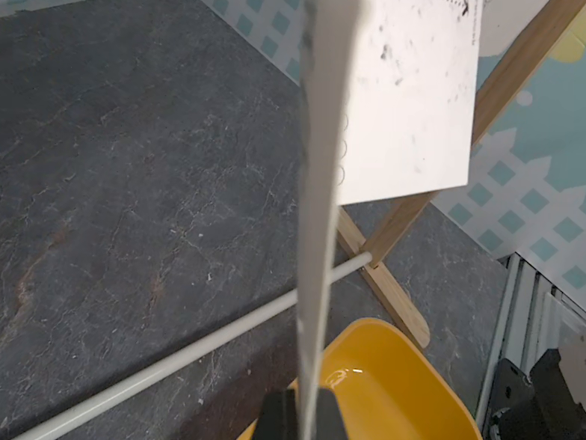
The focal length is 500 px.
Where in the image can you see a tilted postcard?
[412,12]

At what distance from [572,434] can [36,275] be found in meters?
0.490

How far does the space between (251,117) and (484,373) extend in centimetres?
42.4

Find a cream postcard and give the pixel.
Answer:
[319,135]

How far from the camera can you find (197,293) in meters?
0.506

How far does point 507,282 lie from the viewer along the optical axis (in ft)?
2.480

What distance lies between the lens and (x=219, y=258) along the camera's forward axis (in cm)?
54.0

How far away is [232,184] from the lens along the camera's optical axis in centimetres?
61.1

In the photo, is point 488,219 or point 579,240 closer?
point 579,240

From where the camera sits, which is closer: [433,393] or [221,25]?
[433,393]

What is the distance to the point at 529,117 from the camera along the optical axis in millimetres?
695

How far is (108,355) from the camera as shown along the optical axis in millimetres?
434

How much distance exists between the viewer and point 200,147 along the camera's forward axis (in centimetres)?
62.2

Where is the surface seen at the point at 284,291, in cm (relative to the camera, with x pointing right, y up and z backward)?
(-0.9, -6.7, -55.7)

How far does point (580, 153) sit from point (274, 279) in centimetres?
45.9

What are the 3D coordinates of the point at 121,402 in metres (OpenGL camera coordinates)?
(-0.134, -0.129, -0.419)

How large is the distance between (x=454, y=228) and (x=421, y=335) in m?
0.228

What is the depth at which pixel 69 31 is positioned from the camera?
2.071ft

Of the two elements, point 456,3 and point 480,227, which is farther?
point 480,227
